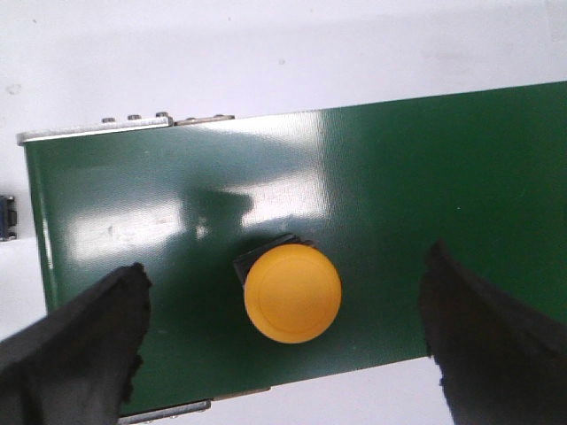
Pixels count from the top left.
Operator: Please work out how wide the yellow button located at (292, 288) is.
Robot: around 3.6 cm
